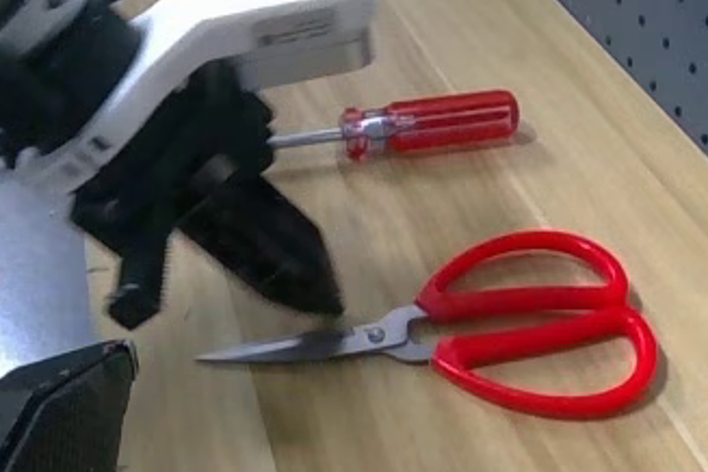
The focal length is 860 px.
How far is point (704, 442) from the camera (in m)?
0.29
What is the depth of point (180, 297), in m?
0.34
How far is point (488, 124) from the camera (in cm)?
41.1
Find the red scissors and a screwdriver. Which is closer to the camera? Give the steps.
Red scissors: at (605, 315), depth ≈ 32.4 cm
Screwdriver: at (455, 120), depth ≈ 40.7 cm
Depths: 32.4 < 40.7
Closer to the camera: red scissors
